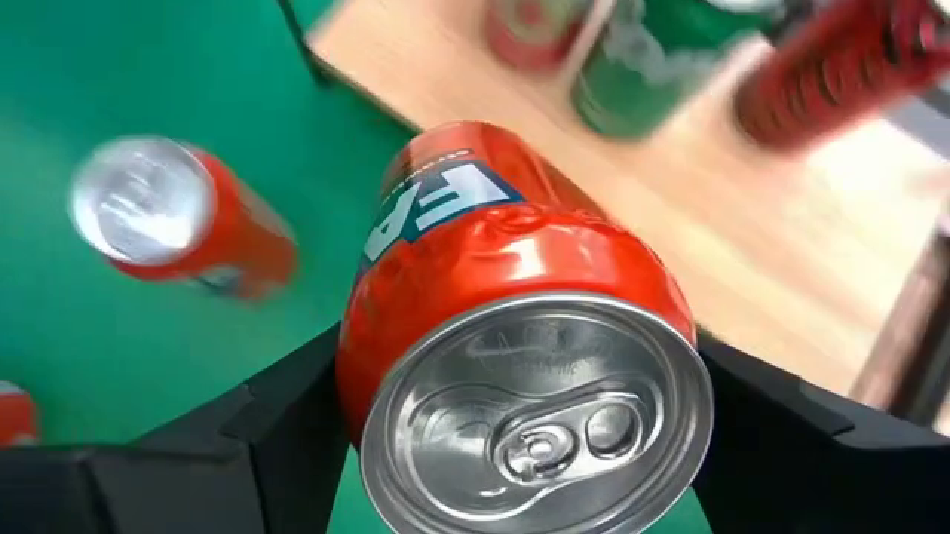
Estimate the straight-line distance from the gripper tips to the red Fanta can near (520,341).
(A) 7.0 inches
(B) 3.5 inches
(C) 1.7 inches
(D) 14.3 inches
(C)

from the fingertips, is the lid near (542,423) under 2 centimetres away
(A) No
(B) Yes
(A)

